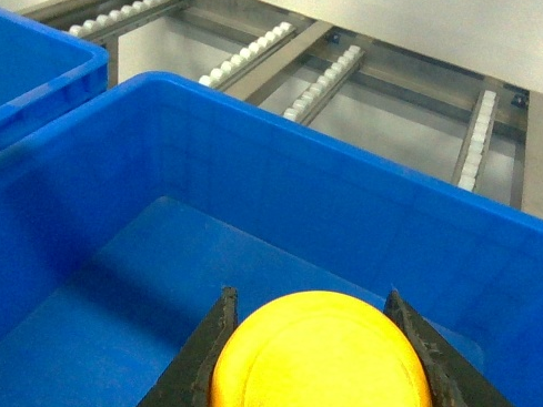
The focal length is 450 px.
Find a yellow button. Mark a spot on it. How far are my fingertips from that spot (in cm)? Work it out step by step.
Where the fingertips would meet: pixel (308, 309), depth ~ 10.1 cm
Yellow button: pixel (323, 387), depth ~ 6.9 cm
Forward = object depth - fingertip depth = 6.9 - 10.1 = -3.2 cm
Right of the fingertips ~ 0.0 cm
Down from the fingertips ~ 0.5 cm
Distance = sqrt(forward**2 + right**2 + down**2) = sqrt((-3.2)**2 + 0.0**2 + 0.5**2) = 3.2 cm
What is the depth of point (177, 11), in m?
1.07
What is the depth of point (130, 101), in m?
0.41
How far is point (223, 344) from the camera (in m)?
0.08
